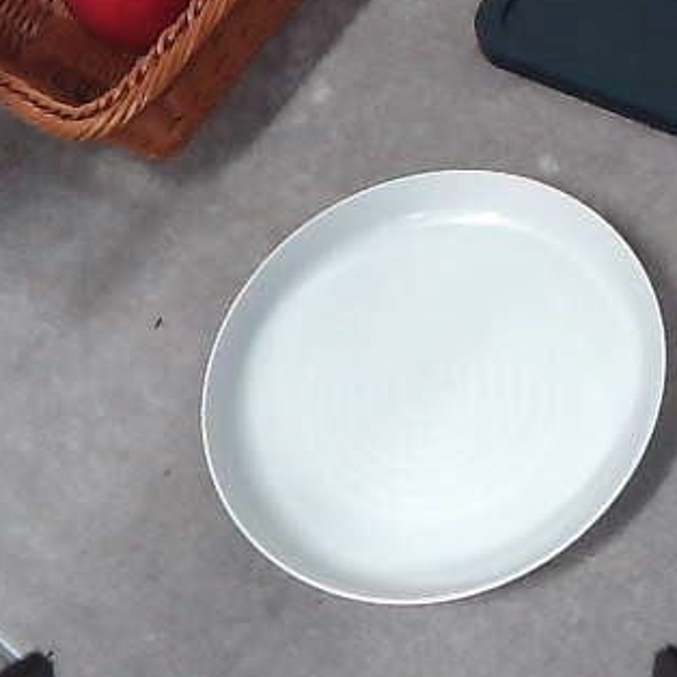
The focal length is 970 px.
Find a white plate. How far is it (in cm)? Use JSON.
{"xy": [434, 380], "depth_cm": 39.2}
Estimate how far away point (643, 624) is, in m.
0.34
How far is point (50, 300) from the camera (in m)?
0.48
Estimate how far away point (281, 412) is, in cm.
40.9
